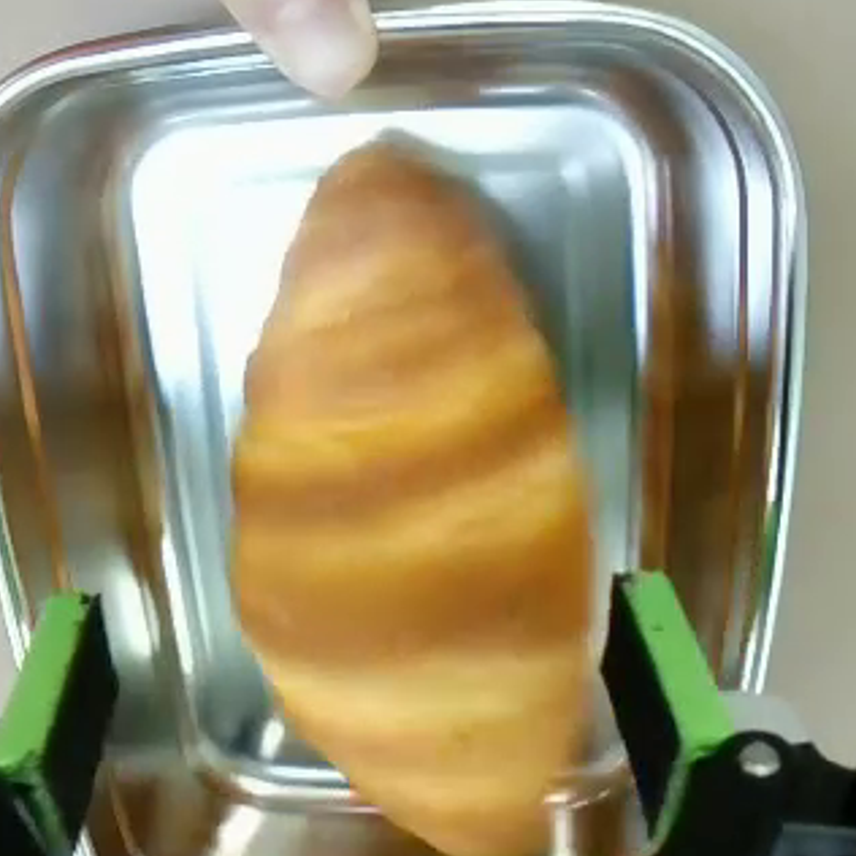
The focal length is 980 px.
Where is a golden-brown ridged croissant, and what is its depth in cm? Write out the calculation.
Location: (410, 524)
Edges: (234, 509), (591, 509)
Apparent size = 591 − 234 = 357 px
True size ≈ 5.8 cm
Distance = focal length × true size ÷ apparent size = 980 × 5.8 ÷ 357 = 15.9 cm
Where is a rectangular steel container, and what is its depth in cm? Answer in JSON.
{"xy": [713, 166], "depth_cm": 14.5}
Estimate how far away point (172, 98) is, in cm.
16.8
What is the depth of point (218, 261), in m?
0.189
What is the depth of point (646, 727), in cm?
11.3
